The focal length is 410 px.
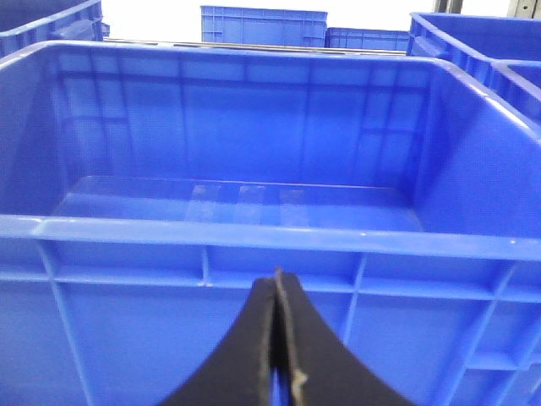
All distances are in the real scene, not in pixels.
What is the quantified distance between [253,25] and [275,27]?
0.218ft

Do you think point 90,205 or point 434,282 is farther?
point 90,205

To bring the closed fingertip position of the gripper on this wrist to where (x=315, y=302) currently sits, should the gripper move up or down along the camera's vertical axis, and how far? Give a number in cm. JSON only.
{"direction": "down", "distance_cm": 1.9}

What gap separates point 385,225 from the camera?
43.7cm

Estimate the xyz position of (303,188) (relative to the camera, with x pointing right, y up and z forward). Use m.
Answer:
(0.035, 0.007, 0.490)

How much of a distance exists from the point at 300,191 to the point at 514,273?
1.025ft

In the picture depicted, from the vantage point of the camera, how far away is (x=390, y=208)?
462 mm

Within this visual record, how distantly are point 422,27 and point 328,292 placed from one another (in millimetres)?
547

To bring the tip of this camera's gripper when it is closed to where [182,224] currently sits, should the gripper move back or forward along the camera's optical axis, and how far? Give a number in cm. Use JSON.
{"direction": "forward", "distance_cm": 5.8}

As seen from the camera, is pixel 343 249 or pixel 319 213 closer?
pixel 343 249

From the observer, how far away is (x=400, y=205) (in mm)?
467

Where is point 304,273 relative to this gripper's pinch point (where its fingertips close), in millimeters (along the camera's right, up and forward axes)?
(13, -4, 69)

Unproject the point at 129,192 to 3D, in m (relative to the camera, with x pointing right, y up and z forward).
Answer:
(-0.163, 0.002, 0.470)

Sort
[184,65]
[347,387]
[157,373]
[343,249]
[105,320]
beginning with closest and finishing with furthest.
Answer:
[347,387] → [343,249] → [105,320] → [157,373] → [184,65]

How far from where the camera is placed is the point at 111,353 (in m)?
0.216

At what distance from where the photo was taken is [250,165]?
48.2cm

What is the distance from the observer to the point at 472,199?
338 mm

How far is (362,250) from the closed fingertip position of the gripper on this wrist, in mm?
65

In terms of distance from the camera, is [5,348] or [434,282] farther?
[5,348]

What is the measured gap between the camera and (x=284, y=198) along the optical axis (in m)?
0.470

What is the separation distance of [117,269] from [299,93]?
1.000 feet

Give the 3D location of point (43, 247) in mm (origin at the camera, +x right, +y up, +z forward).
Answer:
(-96, -22, 175)

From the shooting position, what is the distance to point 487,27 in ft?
2.214

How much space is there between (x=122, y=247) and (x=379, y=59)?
337mm

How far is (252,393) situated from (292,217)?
0.378 m

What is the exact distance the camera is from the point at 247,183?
1.619 ft

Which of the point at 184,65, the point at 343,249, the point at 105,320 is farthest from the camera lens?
the point at 184,65
